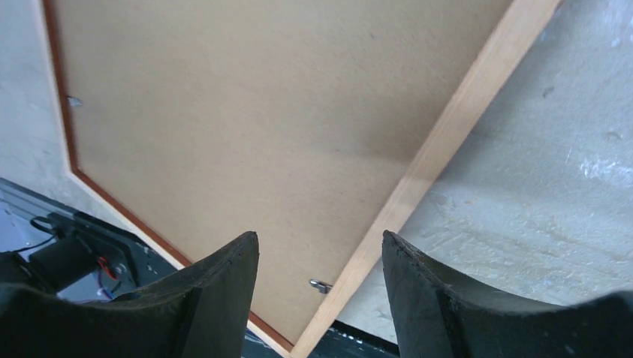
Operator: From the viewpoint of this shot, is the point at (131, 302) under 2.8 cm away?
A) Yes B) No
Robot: B)
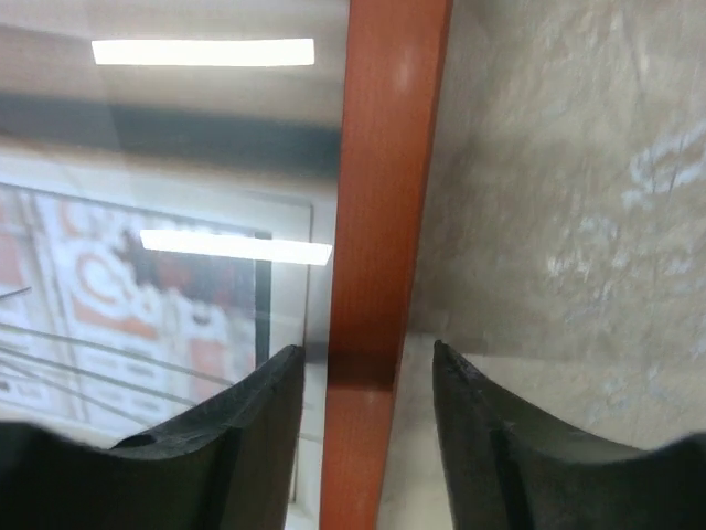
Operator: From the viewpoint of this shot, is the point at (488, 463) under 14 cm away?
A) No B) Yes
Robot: B)
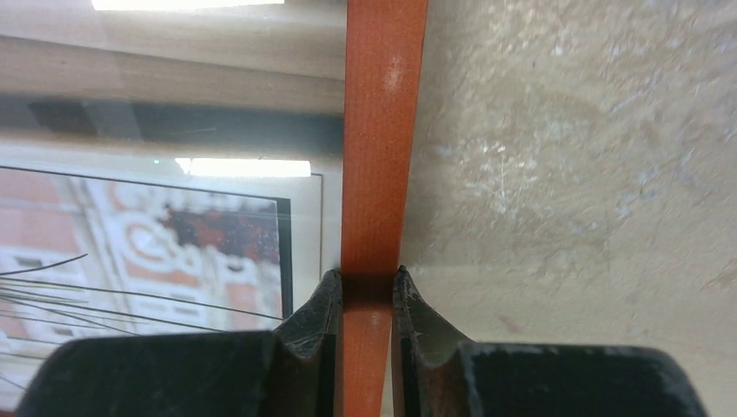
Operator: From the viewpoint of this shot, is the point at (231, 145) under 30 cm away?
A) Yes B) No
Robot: A)
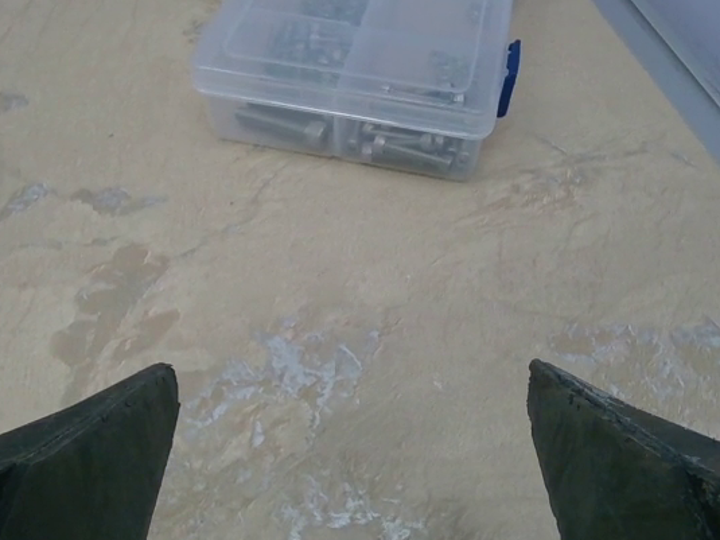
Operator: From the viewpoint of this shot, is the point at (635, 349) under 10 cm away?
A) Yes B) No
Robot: B)
